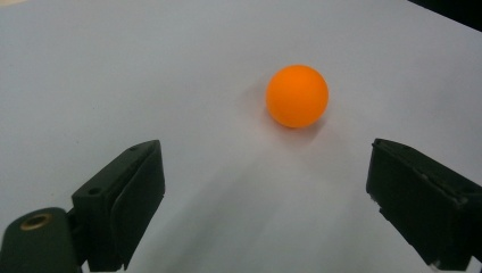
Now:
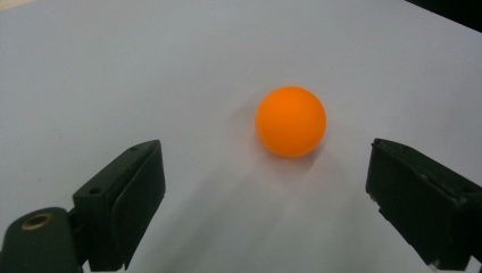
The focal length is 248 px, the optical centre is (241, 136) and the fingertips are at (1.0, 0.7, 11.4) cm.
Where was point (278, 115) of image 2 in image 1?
[287, 89]
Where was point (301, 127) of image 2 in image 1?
[307, 99]
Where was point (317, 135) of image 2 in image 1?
[321, 107]
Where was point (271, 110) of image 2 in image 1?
[280, 86]
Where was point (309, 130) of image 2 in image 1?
[314, 102]
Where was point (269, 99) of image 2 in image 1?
[279, 76]
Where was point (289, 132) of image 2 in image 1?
[296, 104]
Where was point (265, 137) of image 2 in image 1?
[275, 109]
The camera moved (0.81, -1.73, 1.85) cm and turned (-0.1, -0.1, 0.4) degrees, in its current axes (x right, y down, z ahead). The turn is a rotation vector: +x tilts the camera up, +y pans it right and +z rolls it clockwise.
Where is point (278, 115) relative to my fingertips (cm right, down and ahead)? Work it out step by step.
Same point in image 1: (287, 89)
Lens distortion: small
Without the rotation = (287, 89) rotated by (0.1, 0.1, -0.4) degrees = (287, 88)
Disparity in y = 88 - 115 = -27 px
Pixels from centre = 88 - 136 = -48 px
Depth = (focal length · move down - pixels from centre · move ahead) / disparity = (248 · (-1.73) - (-48) · 1.85) / (-27) = (-429.04 - (-88.8)) / (-27) = -340.24 / (-27) = 12.6 cm
Right of the camera = (x - centre x) · depth / focal length = (278 - 241) · 12.6 / 248 = 1.9 cm
Down from the camera = (y - centre y) · depth / focal length = (115 - 136) · 12.6 / 248 = -1.1 cm
From the fingertips = (right, down, depth) - fingertips = (1.9, -1.1, 12.6) - (1.0, 0.7, 11.4) = (0.9, -1.8, 1.2) cm
Would closing now pinch that exact spot? no
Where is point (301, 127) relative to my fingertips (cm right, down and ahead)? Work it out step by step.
Same point in image 1: (307, 99)
Lens distortion: small
Without the rotation = (307, 99) rotated by (0.1, 0.1, -0.4) degrees = (307, 98)
Disparity in y = 98 - 127 = -29 px
Pixels from centre = 98 - 136 = -38 px
Depth = (focal length · move down - pixels from centre · move ahead) / disparity = (248 · (-1.73) - (-38) · 1.85) / (-29) = (-429.04 - (-70.3)) / (-29) = -358.74 / (-29) = 12.4 cm
Right of the camera = (x - centre x) · depth / focal length = (301 - 241) · 12.4 / 248 = 3.0 cm
Down from the camera = (y - centre y) · depth / focal length = (127 - 136) · 12.4 / 248 = -0.5 cm
From the fingertips = (right, down, depth) - fingertips = (3.0, -0.5, 12.4) - (1.0, 0.7, 11.4) = (2.0, -1.2, 1.0) cm
Would closing now pinch that exact spot? maybe
